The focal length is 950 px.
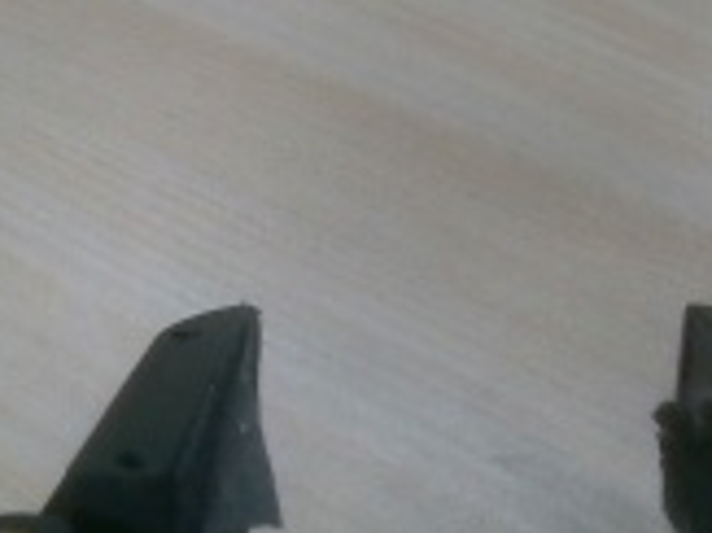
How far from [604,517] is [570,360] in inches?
0.91

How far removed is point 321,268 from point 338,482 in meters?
0.034

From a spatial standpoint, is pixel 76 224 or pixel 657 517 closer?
pixel 657 517

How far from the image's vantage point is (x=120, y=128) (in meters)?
0.162

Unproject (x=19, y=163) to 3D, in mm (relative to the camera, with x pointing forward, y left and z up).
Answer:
(159, 55, 17)

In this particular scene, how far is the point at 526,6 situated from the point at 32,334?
10.1 cm

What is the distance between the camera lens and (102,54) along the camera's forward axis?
171 millimetres

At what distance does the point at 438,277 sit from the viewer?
142 mm

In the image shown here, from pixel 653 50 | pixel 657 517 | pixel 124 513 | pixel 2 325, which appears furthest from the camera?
pixel 653 50

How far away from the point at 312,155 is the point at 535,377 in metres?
0.052

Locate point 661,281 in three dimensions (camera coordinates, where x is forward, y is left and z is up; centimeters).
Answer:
(13.9, -4.5, -0.2)

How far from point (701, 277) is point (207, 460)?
0.090 m

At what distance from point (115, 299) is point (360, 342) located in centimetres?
3.8

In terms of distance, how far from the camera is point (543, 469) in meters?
0.125

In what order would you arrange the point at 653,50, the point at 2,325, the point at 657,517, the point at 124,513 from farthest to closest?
the point at 653,50, the point at 2,325, the point at 657,517, the point at 124,513

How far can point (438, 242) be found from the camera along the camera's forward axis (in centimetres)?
14.5

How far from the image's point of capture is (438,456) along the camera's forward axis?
0.127 m

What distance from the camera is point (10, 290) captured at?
146 millimetres

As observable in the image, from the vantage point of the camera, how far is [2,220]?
0.503ft

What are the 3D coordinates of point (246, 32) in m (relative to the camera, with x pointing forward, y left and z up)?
(0.172, 0.019, 0.041)

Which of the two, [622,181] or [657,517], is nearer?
[657,517]

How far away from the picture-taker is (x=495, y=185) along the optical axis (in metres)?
0.150

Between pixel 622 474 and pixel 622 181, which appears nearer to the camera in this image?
pixel 622 474
